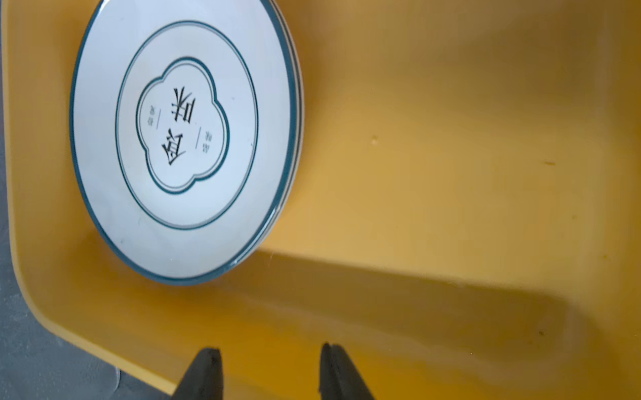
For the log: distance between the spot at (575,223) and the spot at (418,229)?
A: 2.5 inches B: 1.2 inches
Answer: A
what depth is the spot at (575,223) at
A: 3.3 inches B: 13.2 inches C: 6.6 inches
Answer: C
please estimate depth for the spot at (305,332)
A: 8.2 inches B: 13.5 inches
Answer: A
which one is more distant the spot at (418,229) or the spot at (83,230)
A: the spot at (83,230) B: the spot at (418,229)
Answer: A
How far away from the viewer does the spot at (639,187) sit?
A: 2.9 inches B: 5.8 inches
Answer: B
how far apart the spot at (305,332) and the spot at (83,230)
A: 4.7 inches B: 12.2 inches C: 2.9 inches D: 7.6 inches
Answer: D
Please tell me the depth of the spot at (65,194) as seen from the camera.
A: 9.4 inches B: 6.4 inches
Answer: A
